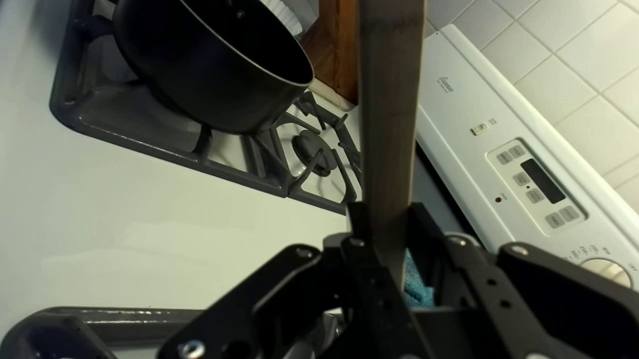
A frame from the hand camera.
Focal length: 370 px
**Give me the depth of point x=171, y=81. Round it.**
About 12 inches.

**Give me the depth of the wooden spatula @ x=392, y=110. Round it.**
About 5 inches.

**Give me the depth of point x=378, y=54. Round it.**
About 5 inches.

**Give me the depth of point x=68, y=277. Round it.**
About 9 inches.

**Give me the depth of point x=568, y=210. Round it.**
About 18 inches.

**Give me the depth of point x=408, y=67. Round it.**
About 5 inches.

